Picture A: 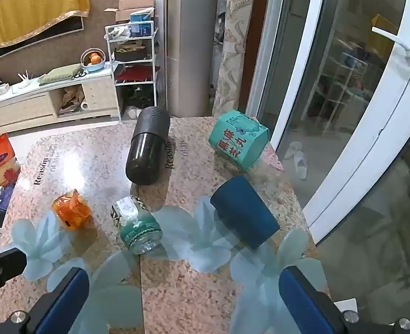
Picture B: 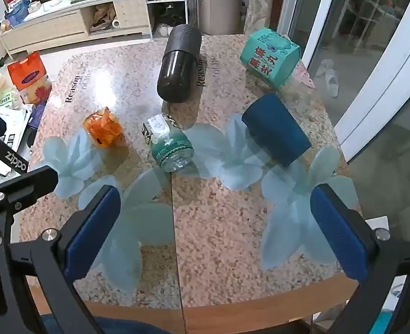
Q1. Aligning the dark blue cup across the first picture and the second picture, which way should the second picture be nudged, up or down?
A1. down

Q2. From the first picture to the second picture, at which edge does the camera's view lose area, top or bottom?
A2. top

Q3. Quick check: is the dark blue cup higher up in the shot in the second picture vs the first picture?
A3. yes

